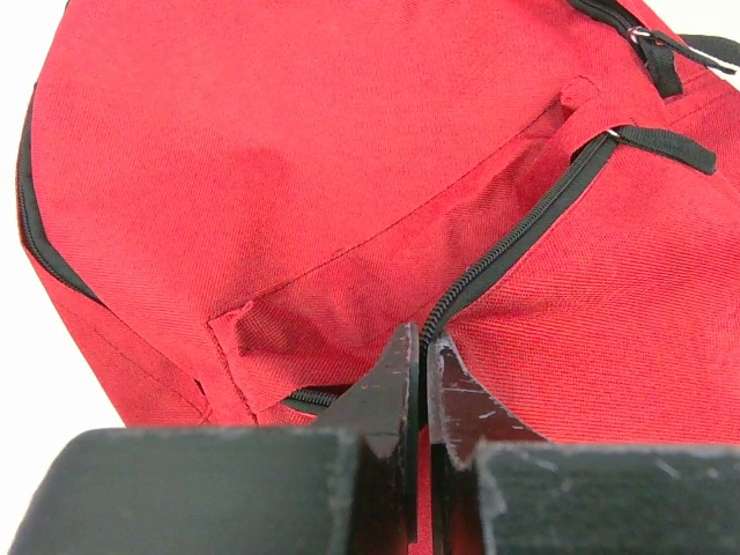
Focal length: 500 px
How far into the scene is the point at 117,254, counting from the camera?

Roughly 216 mm.

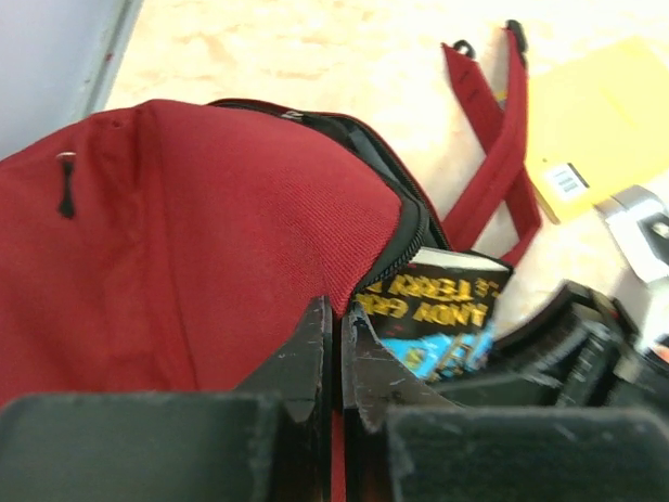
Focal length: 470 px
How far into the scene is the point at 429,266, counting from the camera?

Roughly 222 mm.

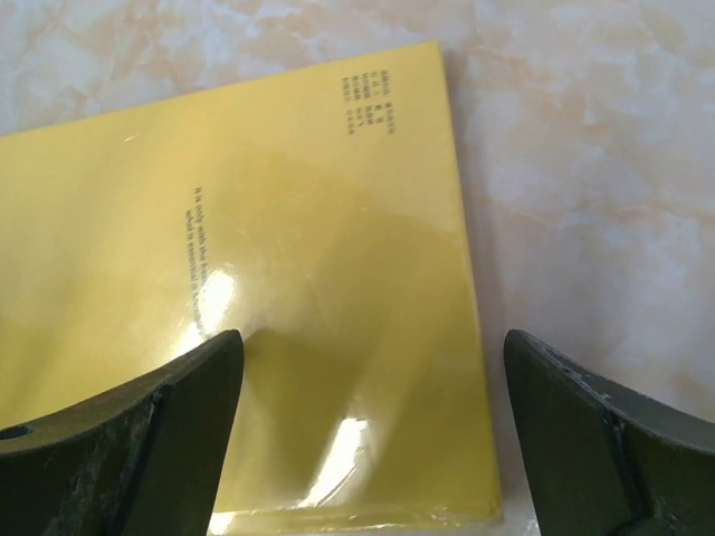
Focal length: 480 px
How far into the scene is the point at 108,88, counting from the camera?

Roughly 197 mm.

